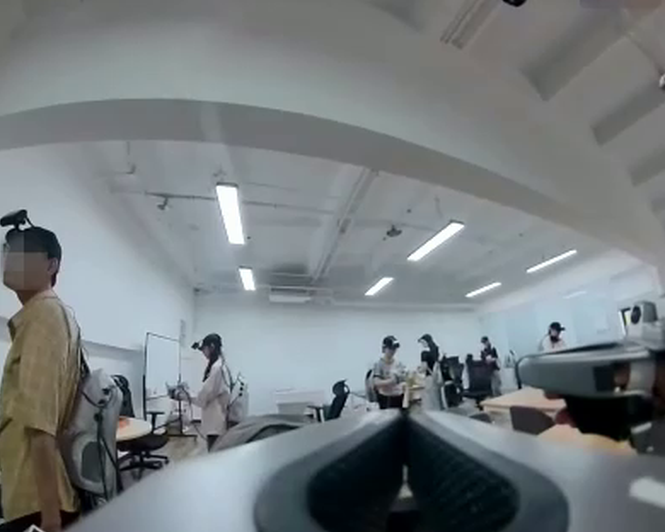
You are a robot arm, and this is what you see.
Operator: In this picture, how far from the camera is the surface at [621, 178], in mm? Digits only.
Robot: 2169
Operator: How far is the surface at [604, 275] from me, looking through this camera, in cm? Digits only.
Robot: 360.9
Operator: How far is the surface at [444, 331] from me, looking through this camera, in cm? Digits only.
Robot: 585.1
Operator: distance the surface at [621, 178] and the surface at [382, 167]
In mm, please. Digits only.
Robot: 4055
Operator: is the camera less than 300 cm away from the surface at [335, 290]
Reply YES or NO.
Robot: NO.
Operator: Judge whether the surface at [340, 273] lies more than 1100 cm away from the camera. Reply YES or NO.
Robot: NO.
